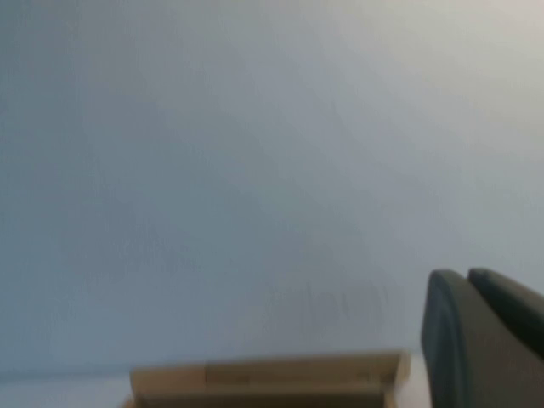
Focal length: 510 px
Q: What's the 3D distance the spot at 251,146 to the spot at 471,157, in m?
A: 0.307 meters
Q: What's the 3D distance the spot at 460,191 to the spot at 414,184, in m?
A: 0.062 meters
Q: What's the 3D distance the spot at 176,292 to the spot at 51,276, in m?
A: 0.231 meters
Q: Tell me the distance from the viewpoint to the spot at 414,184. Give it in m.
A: 0.726 meters
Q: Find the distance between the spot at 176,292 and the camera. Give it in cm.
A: 87.0 centimeters
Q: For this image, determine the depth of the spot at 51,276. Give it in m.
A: 0.910 meters
